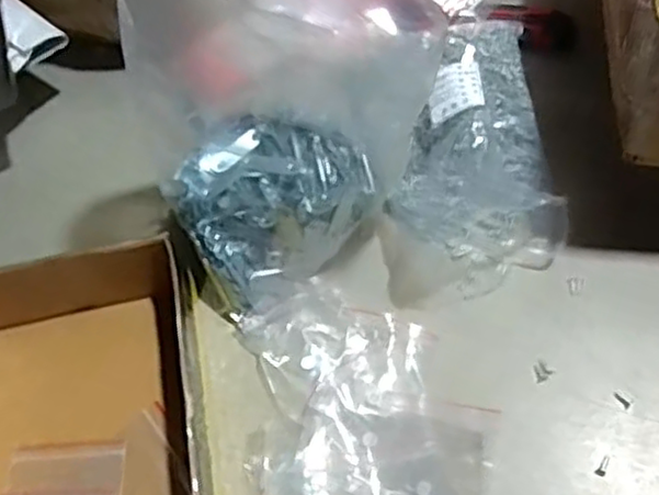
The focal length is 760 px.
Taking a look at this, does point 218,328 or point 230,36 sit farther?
point 230,36

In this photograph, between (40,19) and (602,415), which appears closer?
(602,415)

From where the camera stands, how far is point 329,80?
669 mm

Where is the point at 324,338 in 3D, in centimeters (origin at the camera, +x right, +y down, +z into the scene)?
(-0.3, 6.5, 54.7)

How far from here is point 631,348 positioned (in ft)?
1.74

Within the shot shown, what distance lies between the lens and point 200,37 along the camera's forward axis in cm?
67.3

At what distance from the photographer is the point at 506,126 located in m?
0.58

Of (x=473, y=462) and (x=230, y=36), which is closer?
(x=473, y=462)

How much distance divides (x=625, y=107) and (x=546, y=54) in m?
0.17

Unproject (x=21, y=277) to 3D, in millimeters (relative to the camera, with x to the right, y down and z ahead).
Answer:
(-212, 20, 544)

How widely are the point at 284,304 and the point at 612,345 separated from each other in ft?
0.78

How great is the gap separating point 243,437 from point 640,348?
286mm

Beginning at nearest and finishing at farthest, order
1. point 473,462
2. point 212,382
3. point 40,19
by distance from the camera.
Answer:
point 473,462, point 212,382, point 40,19

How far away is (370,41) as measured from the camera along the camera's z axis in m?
0.67

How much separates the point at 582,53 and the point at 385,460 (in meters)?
0.39

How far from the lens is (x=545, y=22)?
64.3 centimetres

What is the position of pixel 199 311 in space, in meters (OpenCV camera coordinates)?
(-0.096, 0.047, 0.574)

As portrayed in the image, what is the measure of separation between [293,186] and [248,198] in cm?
3.3

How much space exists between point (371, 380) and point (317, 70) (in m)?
0.29

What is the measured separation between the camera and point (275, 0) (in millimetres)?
685

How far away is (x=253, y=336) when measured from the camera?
22.24 inches

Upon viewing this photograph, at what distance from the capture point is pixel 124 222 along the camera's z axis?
24.63 inches

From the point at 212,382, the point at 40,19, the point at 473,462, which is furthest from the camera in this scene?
the point at 40,19
